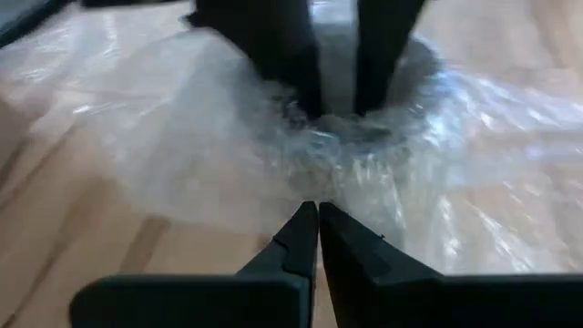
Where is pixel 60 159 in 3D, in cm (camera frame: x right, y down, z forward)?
(-20.8, -0.6, 26.0)

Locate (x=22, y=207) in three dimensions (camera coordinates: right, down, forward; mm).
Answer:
(-219, 33, 235)

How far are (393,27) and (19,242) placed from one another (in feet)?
0.933

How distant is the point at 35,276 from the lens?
0.657 feet

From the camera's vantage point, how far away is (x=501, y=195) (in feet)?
0.637

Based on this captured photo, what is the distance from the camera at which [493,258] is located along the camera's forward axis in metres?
0.173

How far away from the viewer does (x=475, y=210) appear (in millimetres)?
191

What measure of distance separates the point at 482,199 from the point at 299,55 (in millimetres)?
157

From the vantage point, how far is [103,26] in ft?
1.277

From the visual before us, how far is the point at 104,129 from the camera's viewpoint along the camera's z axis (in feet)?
0.907

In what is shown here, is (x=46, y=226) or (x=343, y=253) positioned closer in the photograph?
(x=343, y=253)

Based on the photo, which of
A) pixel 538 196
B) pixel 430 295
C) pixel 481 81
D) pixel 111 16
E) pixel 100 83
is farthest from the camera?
pixel 111 16

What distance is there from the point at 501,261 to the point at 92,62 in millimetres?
436

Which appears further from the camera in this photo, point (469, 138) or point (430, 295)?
point (469, 138)

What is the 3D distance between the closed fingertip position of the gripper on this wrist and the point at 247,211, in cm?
10.3

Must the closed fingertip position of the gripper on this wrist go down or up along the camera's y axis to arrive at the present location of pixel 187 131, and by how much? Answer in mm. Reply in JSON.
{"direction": "up", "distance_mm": 50}

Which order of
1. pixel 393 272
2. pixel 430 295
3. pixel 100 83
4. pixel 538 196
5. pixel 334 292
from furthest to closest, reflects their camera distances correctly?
pixel 100 83, pixel 538 196, pixel 334 292, pixel 393 272, pixel 430 295

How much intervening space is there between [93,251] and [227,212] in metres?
0.099

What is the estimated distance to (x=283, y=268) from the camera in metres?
0.060

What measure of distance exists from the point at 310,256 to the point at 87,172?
0.838 ft

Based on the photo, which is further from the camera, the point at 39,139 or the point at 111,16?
the point at 111,16

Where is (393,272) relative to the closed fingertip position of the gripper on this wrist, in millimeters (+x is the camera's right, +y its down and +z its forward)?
(10, 2, -51)

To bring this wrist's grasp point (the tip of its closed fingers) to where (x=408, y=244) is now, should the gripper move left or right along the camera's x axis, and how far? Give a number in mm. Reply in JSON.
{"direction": "right", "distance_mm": 59}

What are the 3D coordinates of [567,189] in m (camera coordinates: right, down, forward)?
(0.179, 0.015, 0.191)

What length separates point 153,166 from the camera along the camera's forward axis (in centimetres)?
24.4

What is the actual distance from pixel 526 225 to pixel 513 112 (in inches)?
3.88

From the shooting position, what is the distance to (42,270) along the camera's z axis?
0.202 meters
